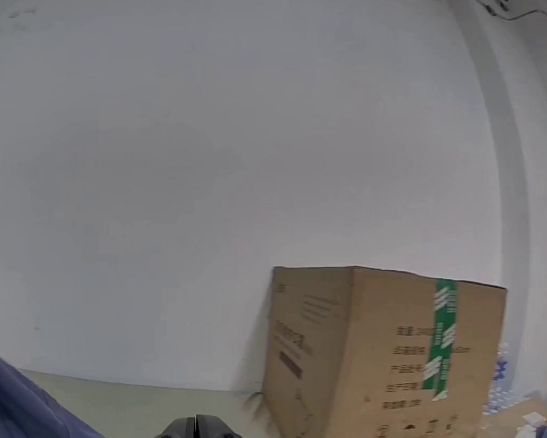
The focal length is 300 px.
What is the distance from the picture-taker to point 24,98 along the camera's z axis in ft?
3.301

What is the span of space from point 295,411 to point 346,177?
941 millimetres

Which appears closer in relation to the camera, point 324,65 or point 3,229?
point 3,229

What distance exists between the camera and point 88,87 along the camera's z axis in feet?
3.574

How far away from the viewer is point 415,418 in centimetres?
56.6

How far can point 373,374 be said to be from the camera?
55.2 cm

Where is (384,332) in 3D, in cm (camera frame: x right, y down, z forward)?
(23.7, 21.6, 57.0)

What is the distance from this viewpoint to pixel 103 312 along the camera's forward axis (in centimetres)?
95.8

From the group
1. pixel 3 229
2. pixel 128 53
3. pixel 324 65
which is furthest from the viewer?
pixel 324 65

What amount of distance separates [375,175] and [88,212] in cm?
121.0

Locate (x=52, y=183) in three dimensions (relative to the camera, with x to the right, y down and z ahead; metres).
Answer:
(-0.859, -0.187, 0.986)

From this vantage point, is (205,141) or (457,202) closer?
(205,141)

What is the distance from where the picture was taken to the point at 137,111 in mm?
1123

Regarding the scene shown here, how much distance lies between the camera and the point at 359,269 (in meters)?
0.579

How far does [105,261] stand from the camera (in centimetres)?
99.6

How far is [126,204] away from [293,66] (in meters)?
0.964

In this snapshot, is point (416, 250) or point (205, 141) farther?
point (416, 250)

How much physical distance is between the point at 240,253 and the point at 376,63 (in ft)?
4.022

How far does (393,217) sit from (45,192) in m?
1.481

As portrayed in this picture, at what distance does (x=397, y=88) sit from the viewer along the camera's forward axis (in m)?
1.463

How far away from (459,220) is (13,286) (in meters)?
2.113

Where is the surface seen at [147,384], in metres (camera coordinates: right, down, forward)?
(-0.470, 0.628, 0.956)

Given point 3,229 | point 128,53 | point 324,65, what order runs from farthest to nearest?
1. point 324,65
2. point 128,53
3. point 3,229
